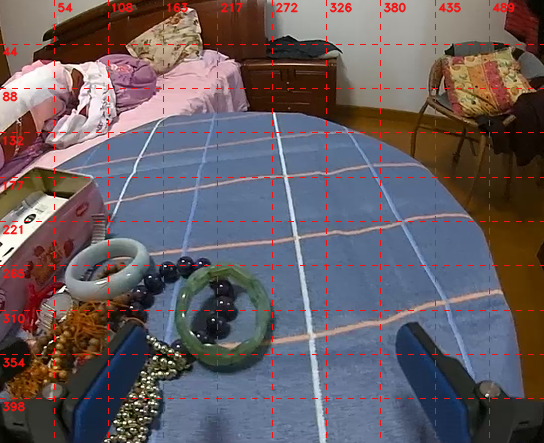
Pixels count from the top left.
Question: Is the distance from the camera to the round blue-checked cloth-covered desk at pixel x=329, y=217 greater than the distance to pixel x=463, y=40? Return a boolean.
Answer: false

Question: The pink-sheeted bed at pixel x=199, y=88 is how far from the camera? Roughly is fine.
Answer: 4 ft

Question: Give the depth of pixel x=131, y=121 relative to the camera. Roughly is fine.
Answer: 3 ft

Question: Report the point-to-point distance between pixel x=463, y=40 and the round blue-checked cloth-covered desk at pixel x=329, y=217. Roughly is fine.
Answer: 7 ft

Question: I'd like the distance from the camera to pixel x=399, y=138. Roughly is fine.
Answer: 6 ft

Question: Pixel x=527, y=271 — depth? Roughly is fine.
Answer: 3 ft

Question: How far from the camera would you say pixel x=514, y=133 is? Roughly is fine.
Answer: 3 ft

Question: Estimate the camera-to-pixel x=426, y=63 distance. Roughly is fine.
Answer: 5 ft

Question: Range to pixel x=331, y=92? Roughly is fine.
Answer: 5 ft

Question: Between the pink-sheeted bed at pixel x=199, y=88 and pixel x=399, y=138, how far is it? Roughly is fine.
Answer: 4 ft

